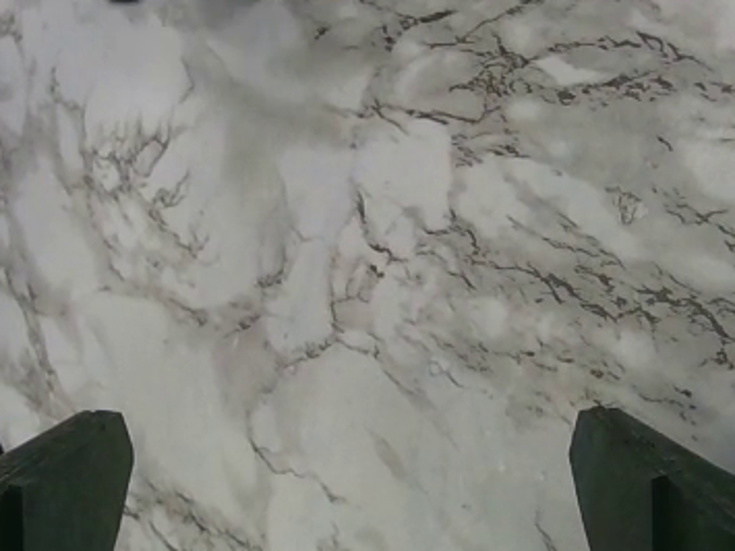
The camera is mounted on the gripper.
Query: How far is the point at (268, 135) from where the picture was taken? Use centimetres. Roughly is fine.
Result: 29
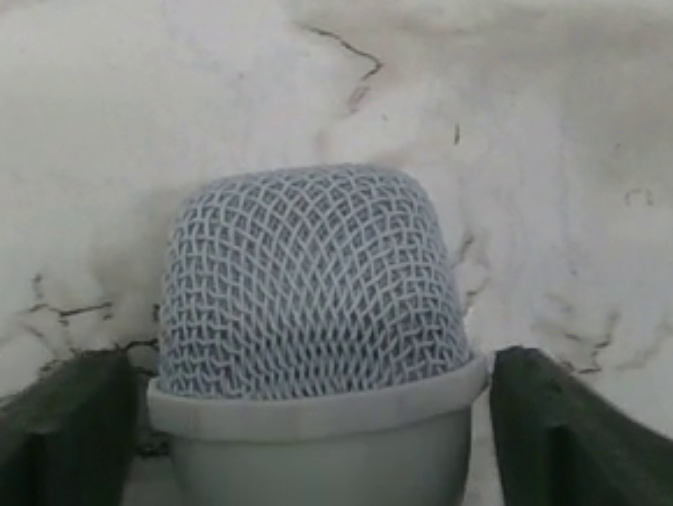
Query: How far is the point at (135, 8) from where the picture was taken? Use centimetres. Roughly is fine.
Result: 16
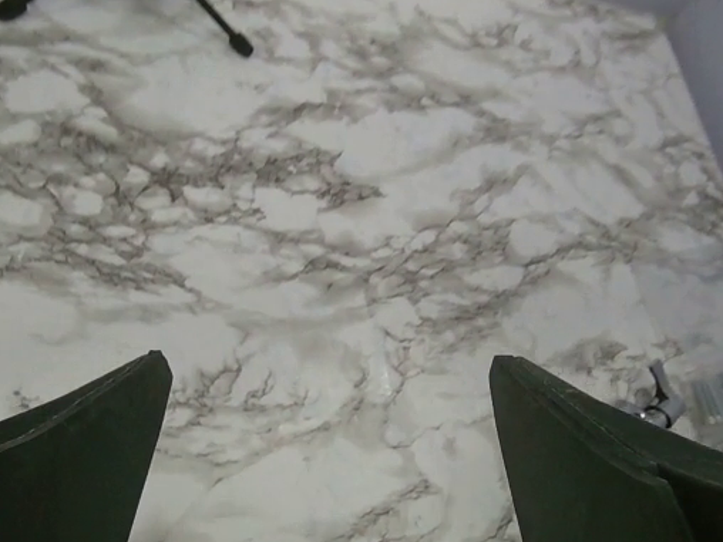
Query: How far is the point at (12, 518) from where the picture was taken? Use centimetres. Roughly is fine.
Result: 8
